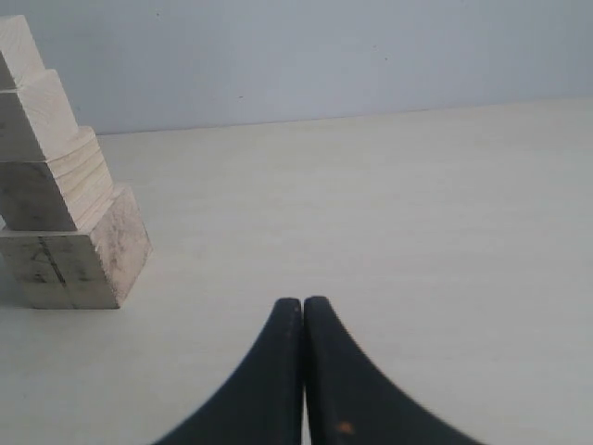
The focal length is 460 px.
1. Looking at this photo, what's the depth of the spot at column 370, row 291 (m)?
0.375
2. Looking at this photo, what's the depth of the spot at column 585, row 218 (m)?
0.429
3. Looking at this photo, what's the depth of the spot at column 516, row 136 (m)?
0.577
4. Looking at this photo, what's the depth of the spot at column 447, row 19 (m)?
0.589
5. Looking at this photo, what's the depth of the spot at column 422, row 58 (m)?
0.620
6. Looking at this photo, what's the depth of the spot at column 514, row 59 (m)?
0.621
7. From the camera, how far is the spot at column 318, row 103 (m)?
0.661
